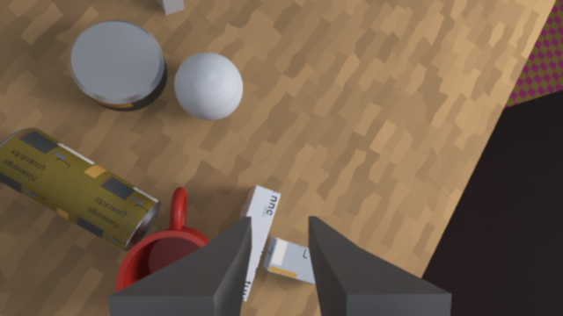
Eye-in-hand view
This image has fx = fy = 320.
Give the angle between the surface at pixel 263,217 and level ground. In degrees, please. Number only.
0
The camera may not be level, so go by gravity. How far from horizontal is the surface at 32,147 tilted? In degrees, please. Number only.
30
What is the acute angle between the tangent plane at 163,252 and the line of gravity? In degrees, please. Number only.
90
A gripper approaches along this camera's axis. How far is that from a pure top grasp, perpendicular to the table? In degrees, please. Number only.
15
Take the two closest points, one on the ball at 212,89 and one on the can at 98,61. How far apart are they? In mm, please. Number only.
13
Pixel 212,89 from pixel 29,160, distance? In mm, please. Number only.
160
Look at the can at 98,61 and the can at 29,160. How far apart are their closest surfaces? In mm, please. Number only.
49
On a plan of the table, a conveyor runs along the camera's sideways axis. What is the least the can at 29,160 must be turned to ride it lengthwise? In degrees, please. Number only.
31
